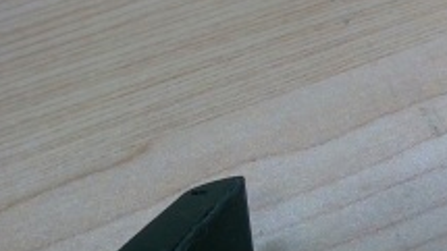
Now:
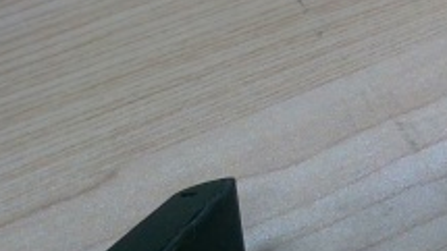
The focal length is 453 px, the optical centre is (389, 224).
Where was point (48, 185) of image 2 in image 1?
[83, 157]
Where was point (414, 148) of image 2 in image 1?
[437, 133]
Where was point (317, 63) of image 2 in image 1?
[343, 49]
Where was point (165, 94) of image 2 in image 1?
[196, 74]
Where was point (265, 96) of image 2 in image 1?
[292, 79]
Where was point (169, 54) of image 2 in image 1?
[201, 37]
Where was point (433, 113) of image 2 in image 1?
out of view
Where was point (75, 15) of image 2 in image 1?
out of view
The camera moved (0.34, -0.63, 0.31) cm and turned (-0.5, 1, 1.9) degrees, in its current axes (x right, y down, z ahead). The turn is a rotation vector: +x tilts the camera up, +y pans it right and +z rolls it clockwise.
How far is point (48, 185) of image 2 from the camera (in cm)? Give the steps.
Match in image 1: (83, 157)
Lens distortion: small
With the camera's turn undone = (83, 157) rotated by (0.5, -1, -1.9) degrees = (69, 163)
Shift in y = 163 − 185 = -22 px
Pixels from centre = 163 − 224 = -61 px
Depth = (focal length × move down − pixels from centre × move ahead) ÷ shift = (453 × (-0.63) − (-61) × 0.31) ÷ (-22) = (-285.39 − (-18.91)) ÷ (-22) = -266.48 ÷ (-22) = 12.1 cm
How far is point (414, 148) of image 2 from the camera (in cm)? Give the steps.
Match in image 1: (437, 133)
Lens distortion: small
With the camera's turn undone = (437, 133) rotated by (0.5, -1, -1.9) degrees = (426, 128)
Shift in y = 128 − 148 = -20 px
Pixels from centre = 128 − 224 = -96 px
Depth = (focal length × move down − pixels from centre × move ahead) ÷ shift = (453 × (-0.63) − (-96) × 0.31) ÷ (-20) = (-285.39 − (-29.76)) ÷ (-20) = -255.63 ÷ (-20) = 12.8 cm
